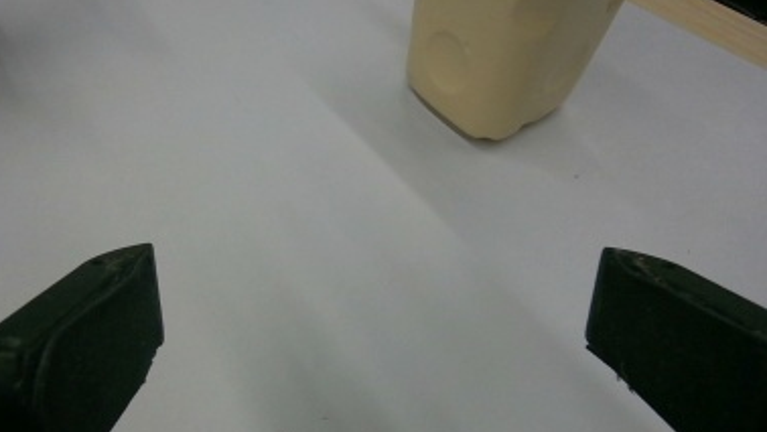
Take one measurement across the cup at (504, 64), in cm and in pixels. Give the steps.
Physical size: about 9.6 cm
Opposite edges: (408, 64), (587, 64)
Apparent size = 587 - 408 = 179 px
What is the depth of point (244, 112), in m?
0.275
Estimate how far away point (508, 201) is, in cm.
23.6
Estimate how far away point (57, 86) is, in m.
0.290
